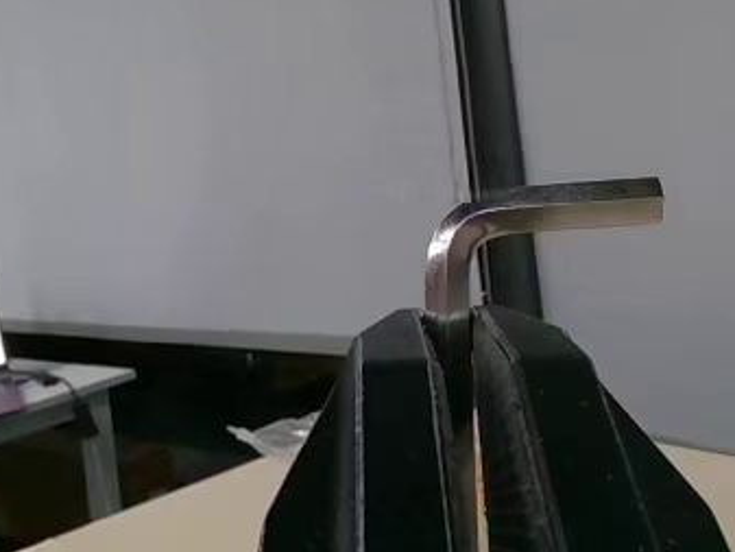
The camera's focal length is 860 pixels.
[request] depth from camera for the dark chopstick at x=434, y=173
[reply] This photo doesn't show any dark chopstick.
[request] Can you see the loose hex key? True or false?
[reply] true
